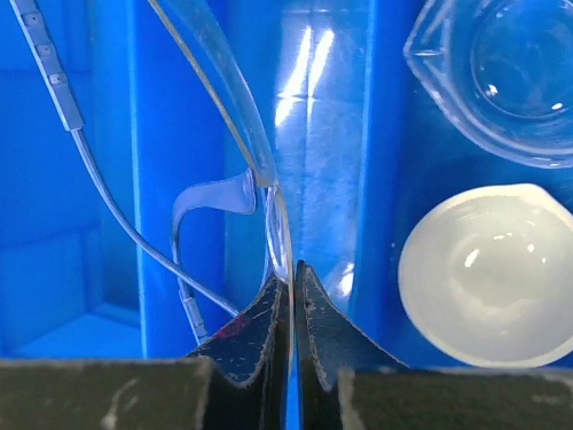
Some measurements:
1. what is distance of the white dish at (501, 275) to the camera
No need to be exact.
6in
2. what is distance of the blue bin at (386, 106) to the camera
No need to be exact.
6in
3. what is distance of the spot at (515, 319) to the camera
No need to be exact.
6in
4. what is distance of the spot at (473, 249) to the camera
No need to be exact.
6in
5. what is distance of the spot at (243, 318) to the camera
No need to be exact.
4in
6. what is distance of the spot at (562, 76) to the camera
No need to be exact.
6in
